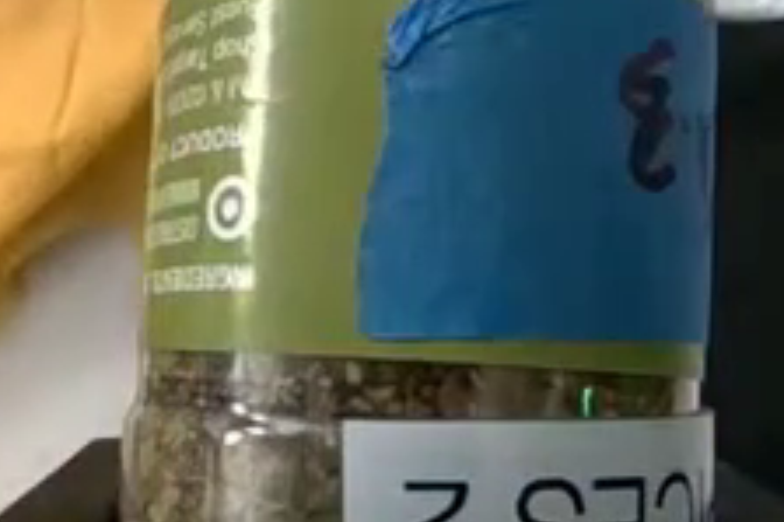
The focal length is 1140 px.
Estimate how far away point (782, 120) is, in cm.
29.7
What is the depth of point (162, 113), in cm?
8.4
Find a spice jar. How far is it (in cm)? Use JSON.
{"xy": [421, 436], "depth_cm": 6.8}
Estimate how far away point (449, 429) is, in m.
0.068
